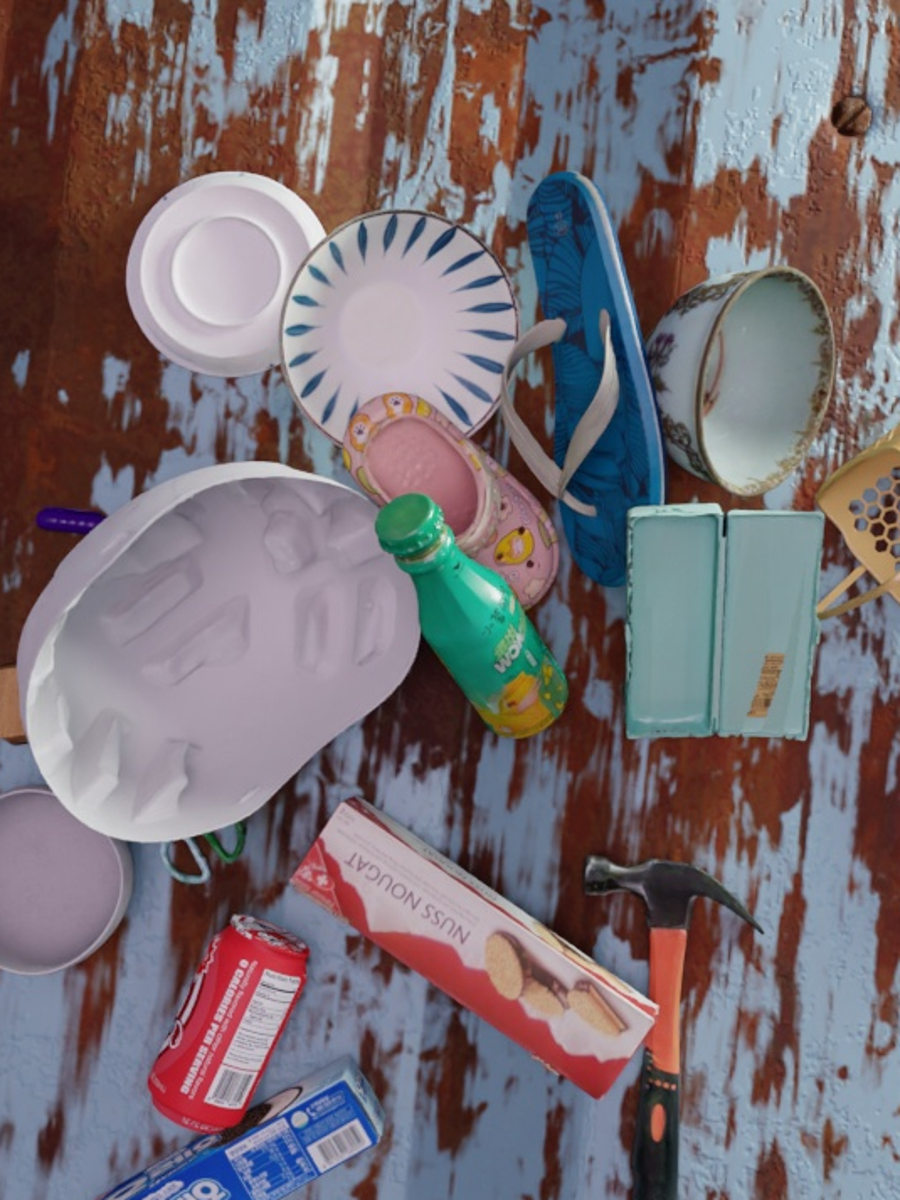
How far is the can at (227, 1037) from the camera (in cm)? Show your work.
Edges: (274, 924), (182, 1126)
Real span ≈ 16.0 cm
Apparent span = √((274 − 182)² + (1126 − 924)²) = 222 px
Focal length ≈ 1540 px
Depth = focal length × real span / apparent span = 1540 × 16.0 / 222 = 111.0 cm
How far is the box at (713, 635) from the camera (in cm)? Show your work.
Edges: (717, 504), (717, 735)
Real span ≈ 16.3 cm
Apparent span = 735 − 504 = 231 px
Depth = focal length × real span / apparent span = 1540 × 16.3 / 231 = 108.7 cm
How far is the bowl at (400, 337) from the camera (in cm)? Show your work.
Edges: (280, 323), (519, 323)
Real span ≈ 17.3 cm
Apparent span = 519 − 280 = 239 px
Depth = focal length × real span / apparent span = 1540 × 17.3 / 239 = 111.5 cm
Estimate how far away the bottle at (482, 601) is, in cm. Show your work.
Edges: (393, 499), (546, 729)
Real span ≈ 19.0 cm
Apparent span = √((546 − 393)² + (729 − 499)²) = 276 px
Depth = focal length × real span / apparent span = 1540 × 19.0 / 276 = 106.0 cm
